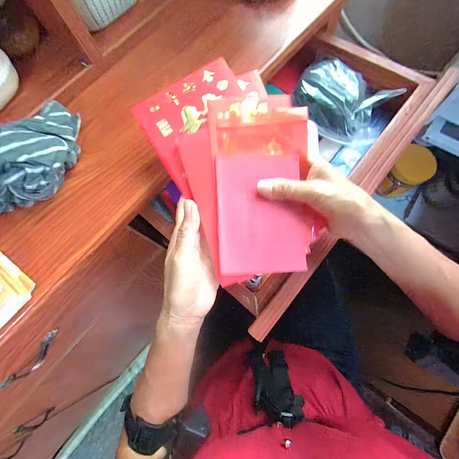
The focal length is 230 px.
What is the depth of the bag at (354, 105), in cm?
39.3
